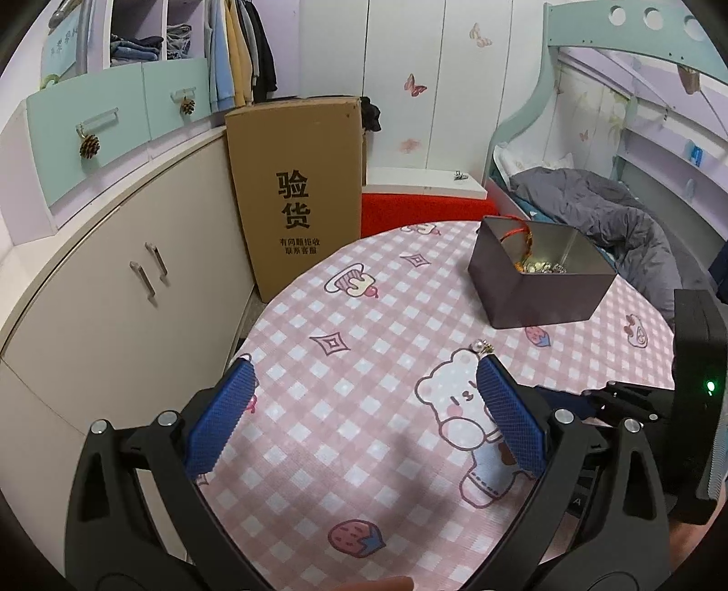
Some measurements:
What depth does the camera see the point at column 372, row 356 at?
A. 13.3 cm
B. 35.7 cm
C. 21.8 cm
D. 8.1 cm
C. 21.8 cm
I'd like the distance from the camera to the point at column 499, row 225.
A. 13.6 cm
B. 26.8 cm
B. 26.8 cm
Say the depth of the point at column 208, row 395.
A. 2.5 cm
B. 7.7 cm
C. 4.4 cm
B. 7.7 cm
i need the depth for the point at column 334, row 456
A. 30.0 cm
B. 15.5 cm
B. 15.5 cm
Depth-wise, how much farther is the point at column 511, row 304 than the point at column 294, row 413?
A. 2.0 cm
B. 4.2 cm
B. 4.2 cm
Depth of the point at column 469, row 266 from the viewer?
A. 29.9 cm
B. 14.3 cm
A. 29.9 cm
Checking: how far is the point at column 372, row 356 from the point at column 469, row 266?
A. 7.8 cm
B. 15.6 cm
B. 15.6 cm
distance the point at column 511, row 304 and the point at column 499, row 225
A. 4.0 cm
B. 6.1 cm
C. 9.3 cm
C. 9.3 cm
